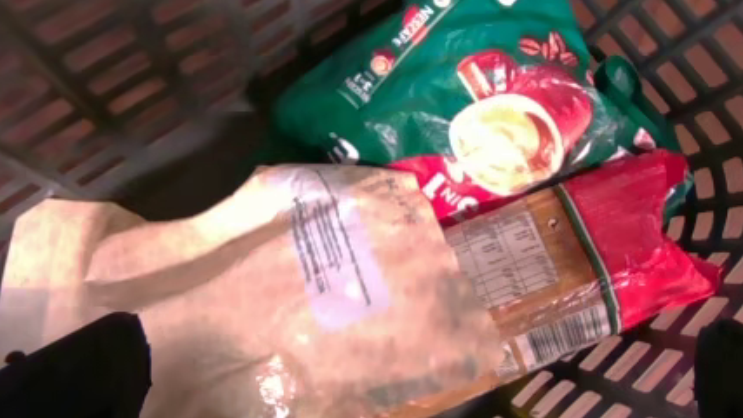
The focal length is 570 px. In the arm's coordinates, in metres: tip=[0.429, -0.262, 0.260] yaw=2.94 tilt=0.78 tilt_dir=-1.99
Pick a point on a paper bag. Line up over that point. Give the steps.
Paper bag: pixel (260, 303)
Going straight down, the gripper lands at: (341, 332)
Error right in the image ≈ -0.033 m
Error up in the image ≈ 0.011 m
Image right, in the arm's axes = (cos(yaw), sin(yaw)) = (cos(2.94), sin(2.94)) = (-0.980, 0.200)
Image up, in the arm's axes = (-sin(yaw), cos(yaw)) = (-0.200, -0.980)
Move = error right × image right + error up × image up = -0.033 × (-0.980, 0.200) + 0.011 × (-0.200, -0.980) = (0.030, -0.017) m
Target = tip + move = (0.429, -0.262) + (0.030, -0.017) = (0.459, -0.279) m
Distance to move = √(0.030² + (-0.017)²) = 0.034 m
Lined up before the move (within 0.02 m)? 0.034 ≥ 0.02, so no
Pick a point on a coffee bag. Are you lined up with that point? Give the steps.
Coffee bag: pixel (467, 60)
Going straight down, the gripper lands at: (341, 332)
Error right in the image ≈ 0.049 m
Error up in the image ≈ 0.118 m
Image right, in the arm's axes = (cos(yaw), sin(yaw)) = (cos(2.94), sin(2.94)) = (-0.980, 0.200)
Image up, in the arm's axes = (-sin(yaw), cos(yaw)) = (-0.200, -0.980)
Move = error right × image right + error up × image up = 0.049 × (-0.980, 0.200) + 0.118 × (-0.200, -0.980) = (-0.072, -0.106) m
Target = tip + move = (0.429, -0.262) + (-0.072, -0.106) = (0.357, -0.368) m
Distance to move = √((-0.072)² + (-0.106)²) = 0.128 m
Lined up (within 0.02 m)? 0.128 ≥ 0.02, so no
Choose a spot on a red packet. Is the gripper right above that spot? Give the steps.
Red packet: pixel (590, 251)
Going straight down, the gripper lands at: (341, 332)
Error right in the image ≈ 0.107 m
Error up in the image ≈ 0.035 m
Image right, in the arm's axes = (cos(yaw), sin(yaw)) = (cos(2.94), sin(2.94)) = (-0.980, 0.200)
Image up, in the arm's axes = (-sin(yaw), cos(yaw)) = (-0.200, -0.980)
Move = error right × image right + error up × image up = 0.107 × (-0.980, 0.200) + 0.035 × (-0.200, -0.980) = (-0.112, -0.013) m
Target = tip + move = (0.429, -0.262) + (-0.112, -0.013) = (0.317, -0.275) m
Distance to move = √((-0.112)² + (-0.013)²) = 0.113 m
Lined up (within 0.02 m)? 0.113 ≥ 0.02, so no
